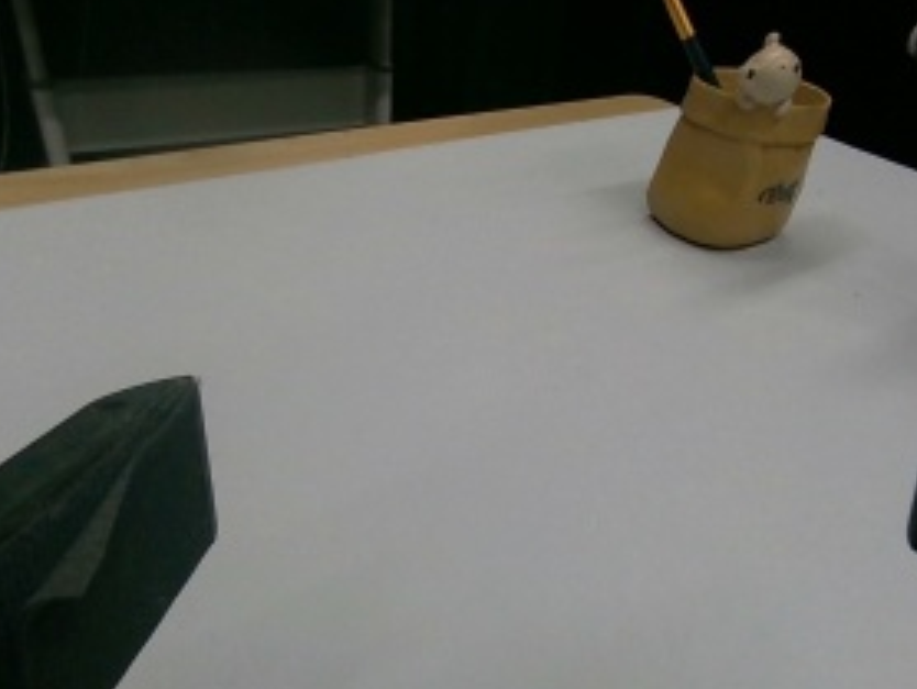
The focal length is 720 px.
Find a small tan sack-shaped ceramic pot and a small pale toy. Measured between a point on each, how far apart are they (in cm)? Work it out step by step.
Small tan sack-shaped ceramic pot: pixel (733, 163), depth ~ 36.1 cm
Small pale toy: pixel (773, 74), depth ~ 32.8 cm
Offset across the image ~ 3.3 cm
Depth offset = 36.1 - 32.8 = 3.3 cm
Total distance = sqrt(offset across the image**2 + depth offset**2) = sqrt(3.3**2 + 3.3**2) = 4.7 cm
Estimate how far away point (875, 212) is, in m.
0.46
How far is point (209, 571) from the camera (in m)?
0.19
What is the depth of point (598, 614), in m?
0.19
